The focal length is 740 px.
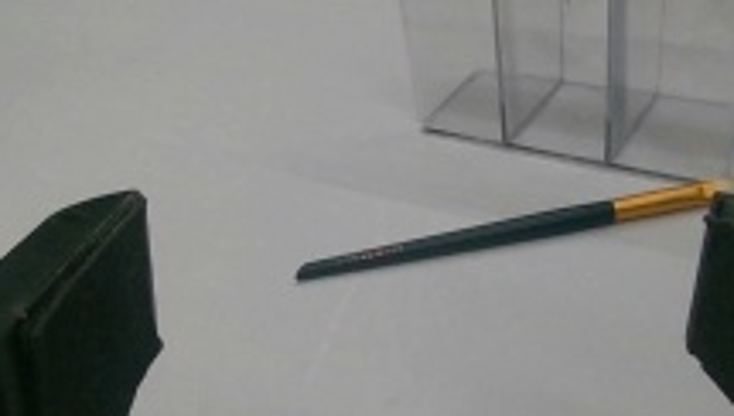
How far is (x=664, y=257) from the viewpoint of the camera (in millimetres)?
236

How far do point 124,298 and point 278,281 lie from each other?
0.17m

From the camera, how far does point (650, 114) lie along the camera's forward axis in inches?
9.94

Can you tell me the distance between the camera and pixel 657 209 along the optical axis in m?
0.25

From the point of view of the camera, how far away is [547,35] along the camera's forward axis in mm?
257

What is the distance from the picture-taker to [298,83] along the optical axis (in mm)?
380

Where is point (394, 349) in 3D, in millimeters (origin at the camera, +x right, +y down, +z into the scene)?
(8, 43, 225)

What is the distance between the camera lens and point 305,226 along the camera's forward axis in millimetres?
282

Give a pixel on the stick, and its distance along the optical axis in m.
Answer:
(503, 233), 0.252 m

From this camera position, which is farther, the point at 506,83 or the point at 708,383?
the point at 506,83

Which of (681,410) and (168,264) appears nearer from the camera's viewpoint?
(681,410)

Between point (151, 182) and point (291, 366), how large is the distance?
13.7 cm

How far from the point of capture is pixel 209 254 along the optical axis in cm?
27.9

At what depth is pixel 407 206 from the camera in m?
0.28

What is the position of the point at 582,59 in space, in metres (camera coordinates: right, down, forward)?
(0.074, -0.051, 0.255)

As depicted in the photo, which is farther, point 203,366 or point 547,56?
point 547,56

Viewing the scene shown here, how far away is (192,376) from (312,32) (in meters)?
0.26
